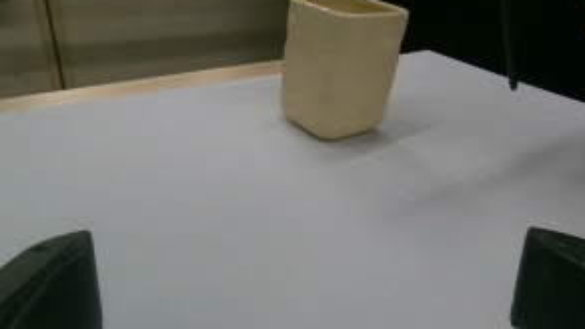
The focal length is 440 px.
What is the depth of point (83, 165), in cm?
33.3
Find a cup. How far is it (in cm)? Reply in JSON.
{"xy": [345, 29], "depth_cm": 33.7}
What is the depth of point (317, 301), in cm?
23.6
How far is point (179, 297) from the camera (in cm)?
23.1
